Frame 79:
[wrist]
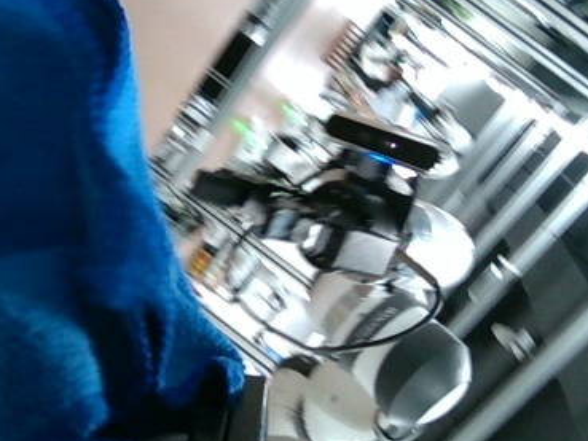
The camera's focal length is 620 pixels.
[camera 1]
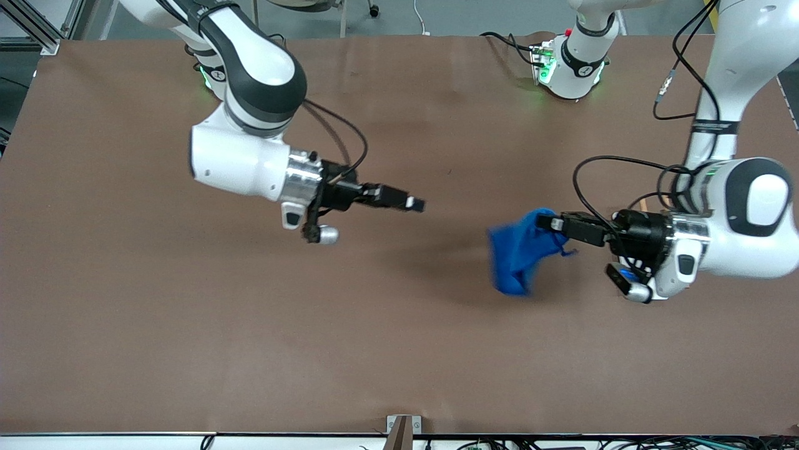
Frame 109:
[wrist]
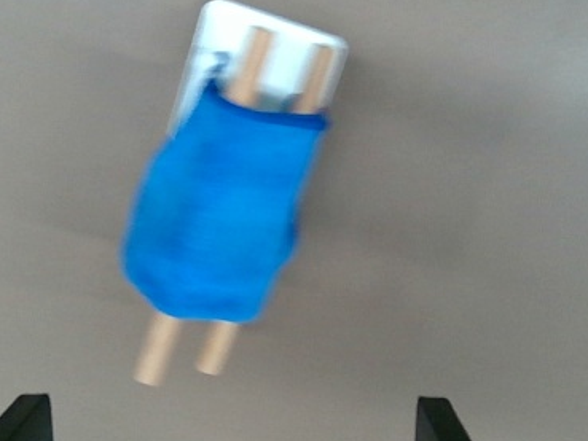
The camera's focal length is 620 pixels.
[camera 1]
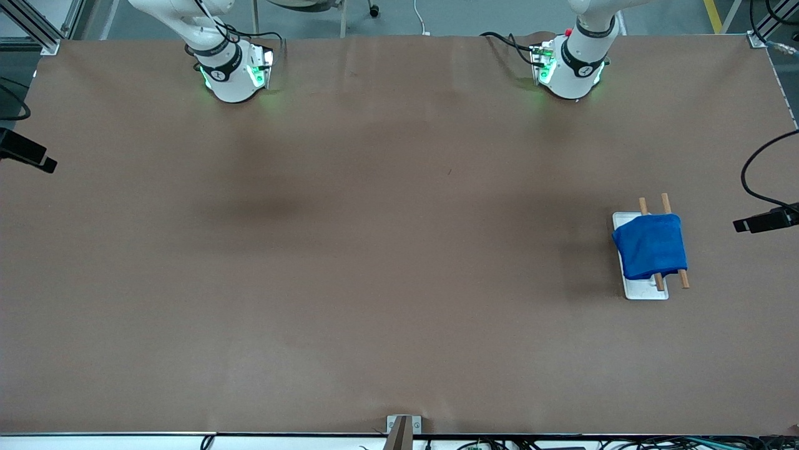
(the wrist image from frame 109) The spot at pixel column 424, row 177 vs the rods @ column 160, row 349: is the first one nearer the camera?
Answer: No.
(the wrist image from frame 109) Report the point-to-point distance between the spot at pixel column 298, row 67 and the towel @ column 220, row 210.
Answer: 150 mm.
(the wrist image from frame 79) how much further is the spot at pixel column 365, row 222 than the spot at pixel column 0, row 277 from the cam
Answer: 357 mm.
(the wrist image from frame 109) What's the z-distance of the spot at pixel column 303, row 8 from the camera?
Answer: 452 mm.
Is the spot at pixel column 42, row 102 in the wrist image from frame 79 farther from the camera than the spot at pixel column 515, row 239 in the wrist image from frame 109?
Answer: No.
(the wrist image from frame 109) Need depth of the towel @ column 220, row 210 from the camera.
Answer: 362 mm.
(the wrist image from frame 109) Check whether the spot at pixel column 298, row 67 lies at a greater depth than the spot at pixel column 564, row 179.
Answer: No.
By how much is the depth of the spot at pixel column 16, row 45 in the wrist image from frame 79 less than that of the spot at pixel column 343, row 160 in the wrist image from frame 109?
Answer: 353 mm.
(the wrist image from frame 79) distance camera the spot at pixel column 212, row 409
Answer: 140 mm.
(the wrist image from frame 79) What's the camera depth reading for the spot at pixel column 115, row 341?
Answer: 131 mm.
